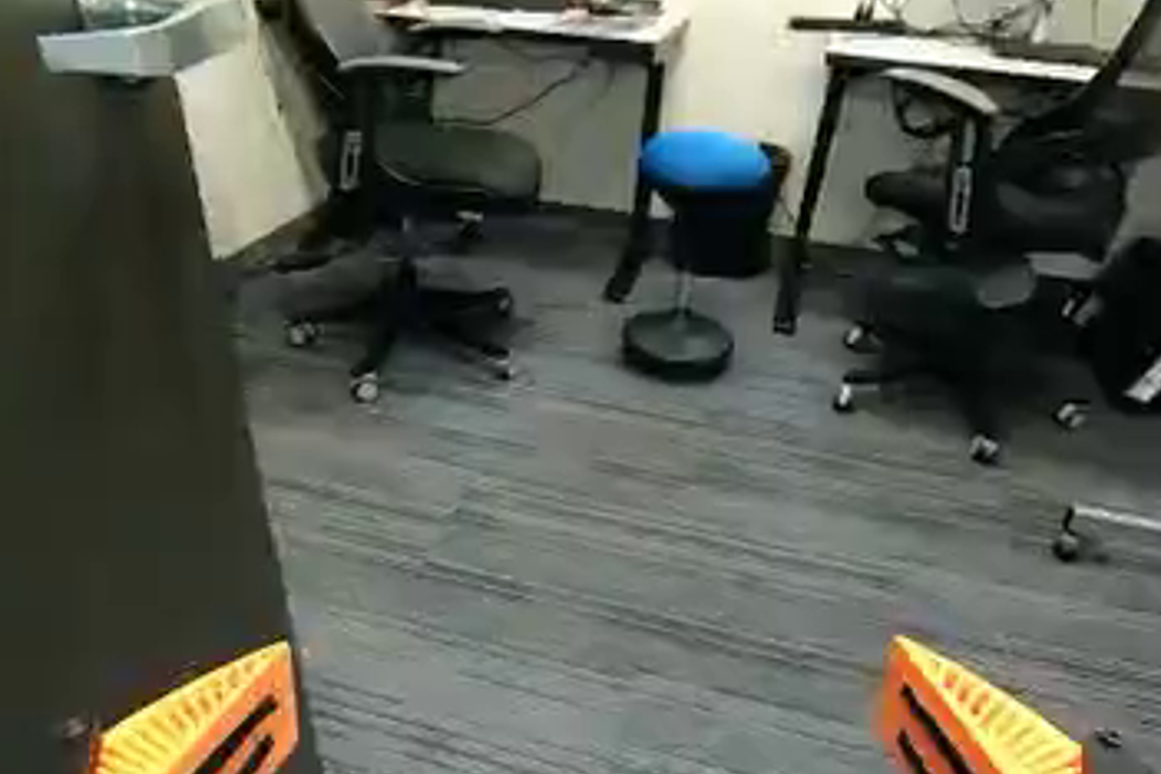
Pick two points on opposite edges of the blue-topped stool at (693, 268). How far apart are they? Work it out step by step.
Actual size: about 61.3 cm
Endpoints: (670, 379), (721, 133)
Size in the image = sqrt((721 - 670)^2 + (379 - 133)^2) = 251 px
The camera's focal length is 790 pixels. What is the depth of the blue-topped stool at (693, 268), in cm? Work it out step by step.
Depth = focal length * actual size / size in the image = 790 * 61.3 / 251 = 192.9 cm
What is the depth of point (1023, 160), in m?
1.62
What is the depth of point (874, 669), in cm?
138.3
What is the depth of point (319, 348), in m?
2.17
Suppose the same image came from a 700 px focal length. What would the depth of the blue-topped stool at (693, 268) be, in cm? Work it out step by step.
Depth = focal length * actual size / size in the image = 700 * 61.3 / 251 = 171.0 cm
